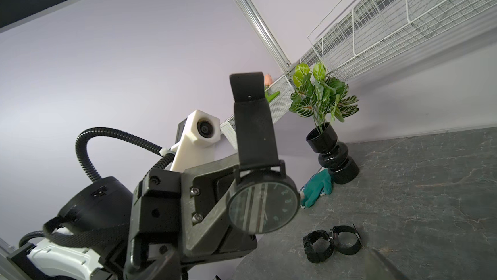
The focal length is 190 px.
the round black rubber-strapped watch at (315, 256) from gripper fingertips: 16 in
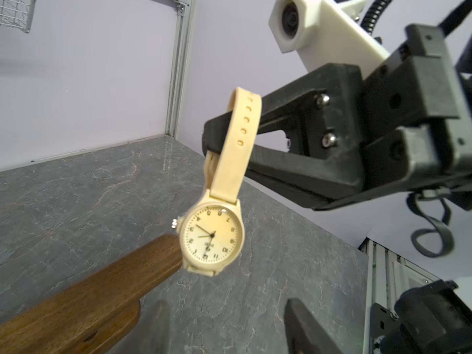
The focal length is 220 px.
the brown wooden stand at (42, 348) from gripper fingertips: 8 in
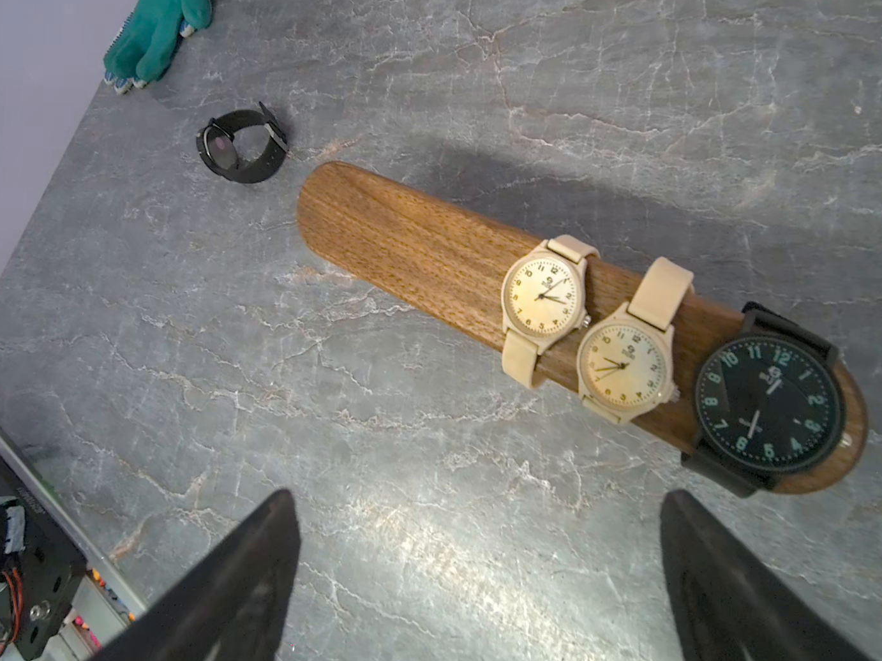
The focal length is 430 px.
the black watch at (768, 394) from gripper fingertips: 4 in
